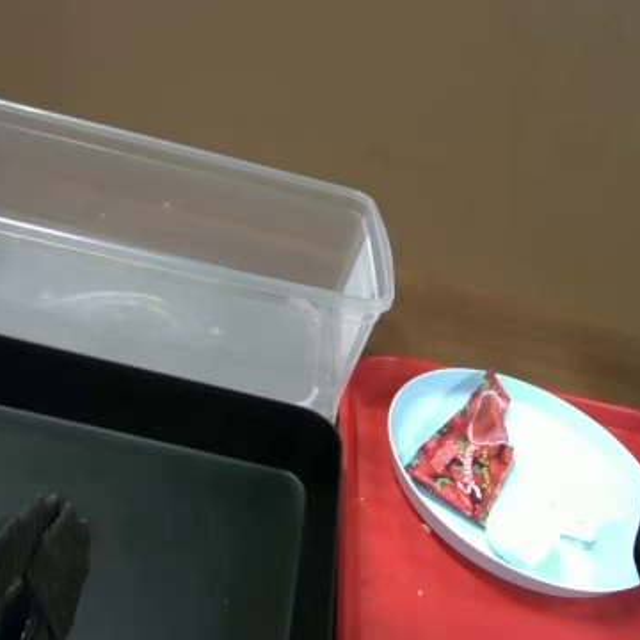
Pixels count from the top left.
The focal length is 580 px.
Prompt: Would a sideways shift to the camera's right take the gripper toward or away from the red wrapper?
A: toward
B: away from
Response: A

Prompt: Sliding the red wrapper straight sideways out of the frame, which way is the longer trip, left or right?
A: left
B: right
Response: A

